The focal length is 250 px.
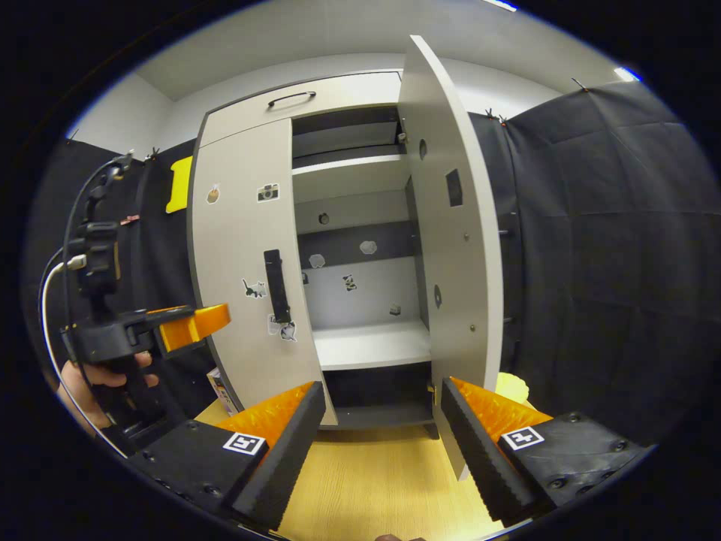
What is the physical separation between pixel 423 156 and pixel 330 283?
51.1 cm

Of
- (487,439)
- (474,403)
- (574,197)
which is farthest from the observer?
(574,197)

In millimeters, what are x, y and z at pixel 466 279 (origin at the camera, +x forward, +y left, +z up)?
(218, -103, -9)

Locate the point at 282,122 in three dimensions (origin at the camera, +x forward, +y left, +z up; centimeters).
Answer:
(43.4, 18.6, 38.4)

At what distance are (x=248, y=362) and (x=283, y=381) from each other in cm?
9.1

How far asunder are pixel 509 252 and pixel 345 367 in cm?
89.5

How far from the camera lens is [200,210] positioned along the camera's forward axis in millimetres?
411

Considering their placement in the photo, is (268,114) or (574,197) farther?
(574,197)

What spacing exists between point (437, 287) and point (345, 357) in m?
0.281

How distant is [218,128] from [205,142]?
5.1 centimetres

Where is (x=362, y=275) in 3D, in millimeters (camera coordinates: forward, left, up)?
(714, -5, -16)

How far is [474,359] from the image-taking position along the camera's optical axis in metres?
0.205

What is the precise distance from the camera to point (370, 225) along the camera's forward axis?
27.55 inches

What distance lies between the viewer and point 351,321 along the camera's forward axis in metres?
0.729

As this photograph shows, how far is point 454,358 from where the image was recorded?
282mm

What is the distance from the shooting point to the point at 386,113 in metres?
0.462

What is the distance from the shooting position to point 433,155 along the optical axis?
252 millimetres

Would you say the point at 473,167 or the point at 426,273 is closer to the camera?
the point at 473,167

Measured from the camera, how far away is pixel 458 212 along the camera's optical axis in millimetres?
213

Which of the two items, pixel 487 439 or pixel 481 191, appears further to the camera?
pixel 481 191

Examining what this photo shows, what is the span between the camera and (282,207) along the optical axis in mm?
440

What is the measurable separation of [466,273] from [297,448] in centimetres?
21.3

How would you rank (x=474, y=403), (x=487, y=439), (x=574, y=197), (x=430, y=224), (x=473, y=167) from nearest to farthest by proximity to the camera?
(x=487, y=439) → (x=474, y=403) → (x=473, y=167) → (x=430, y=224) → (x=574, y=197)
